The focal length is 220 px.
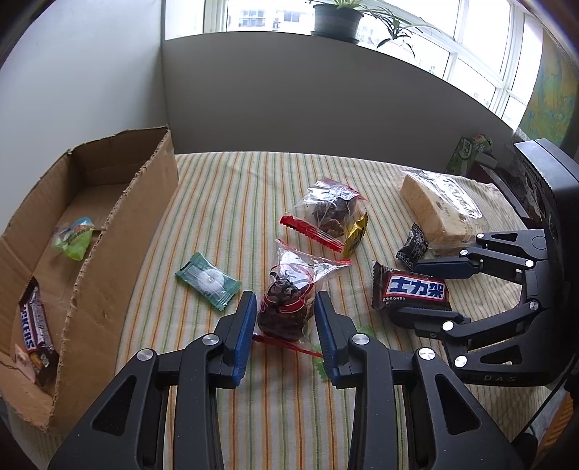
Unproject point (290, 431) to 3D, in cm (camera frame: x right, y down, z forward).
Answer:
(0.3, 10.7, 9.1)

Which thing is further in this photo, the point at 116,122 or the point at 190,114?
the point at 190,114

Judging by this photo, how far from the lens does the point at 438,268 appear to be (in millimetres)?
152

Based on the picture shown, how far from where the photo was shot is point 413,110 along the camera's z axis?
57.6cm

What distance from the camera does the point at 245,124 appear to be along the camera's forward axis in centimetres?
61.0

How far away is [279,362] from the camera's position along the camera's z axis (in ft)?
0.390

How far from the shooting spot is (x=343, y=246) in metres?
0.163

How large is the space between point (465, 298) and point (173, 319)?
0.249 metres

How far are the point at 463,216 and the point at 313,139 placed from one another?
1.929 ft

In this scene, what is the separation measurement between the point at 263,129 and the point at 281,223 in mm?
558

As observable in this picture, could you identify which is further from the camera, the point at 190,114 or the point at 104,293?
the point at 190,114

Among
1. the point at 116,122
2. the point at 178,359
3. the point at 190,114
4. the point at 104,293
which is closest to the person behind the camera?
the point at 178,359

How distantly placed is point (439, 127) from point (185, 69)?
0.889 metres

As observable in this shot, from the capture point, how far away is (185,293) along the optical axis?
0.463 ft

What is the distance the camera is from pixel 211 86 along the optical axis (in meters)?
0.502

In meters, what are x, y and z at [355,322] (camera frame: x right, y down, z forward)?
(0.049, 0.057, 0.141)

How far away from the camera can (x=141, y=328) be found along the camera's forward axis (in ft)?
0.390

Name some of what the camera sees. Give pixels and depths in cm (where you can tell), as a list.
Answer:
- bar (413,291): 14.0 cm
- teal candy (208,277): 14.7 cm
- cardboard box (119,231): 10.8 cm
- green candy (74,234)
